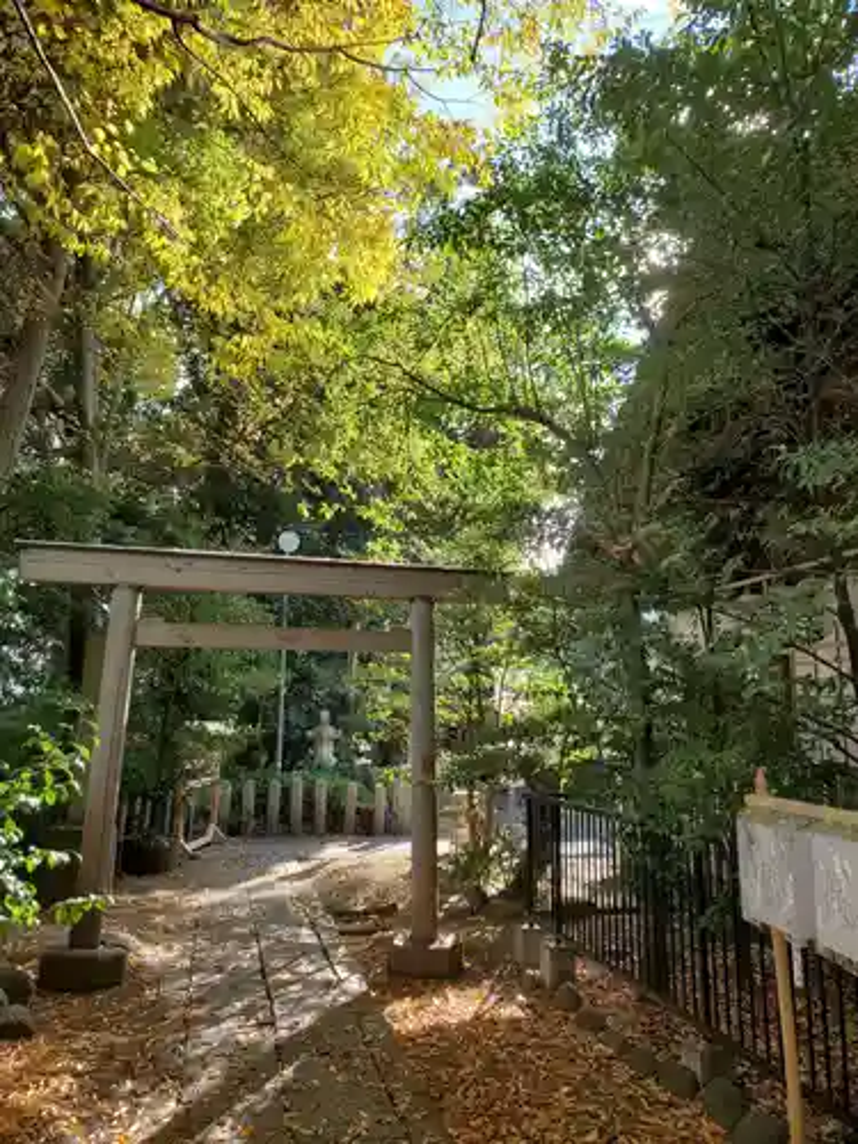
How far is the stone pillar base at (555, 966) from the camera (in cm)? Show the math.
Endpoints: (551, 936), (551, 990)
True size ≈ 34.3 cm
Apparent size = 990 - 936 = 54 px
Focal length ≈ 770 px
Distance = focal length × true size / apparent size = 770 × 34.3 / 54 = 489.1 cm
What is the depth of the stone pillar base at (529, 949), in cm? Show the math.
Endpoints: (527, 924), (527, 969)
True size ≈ 31.8 cm
Apparent size = 969 - 924 = 45 px
Distance = focal length × true size / apparent size = 770 × 31.8 / 45 = 544.1 cm
